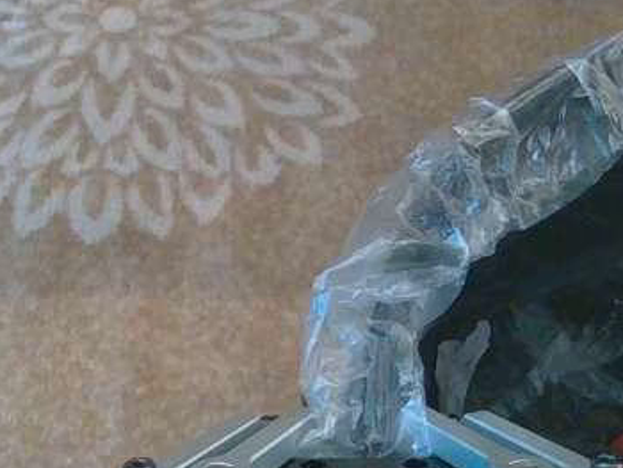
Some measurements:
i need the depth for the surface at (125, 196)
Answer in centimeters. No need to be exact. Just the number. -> 54
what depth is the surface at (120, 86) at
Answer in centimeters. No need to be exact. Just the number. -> 59
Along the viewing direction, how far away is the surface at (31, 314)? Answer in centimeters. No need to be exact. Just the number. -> 49
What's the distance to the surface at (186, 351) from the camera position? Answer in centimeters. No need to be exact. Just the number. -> 49
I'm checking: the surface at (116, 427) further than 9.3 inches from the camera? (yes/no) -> Yes
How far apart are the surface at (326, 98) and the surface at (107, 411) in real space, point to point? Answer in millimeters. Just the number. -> 316
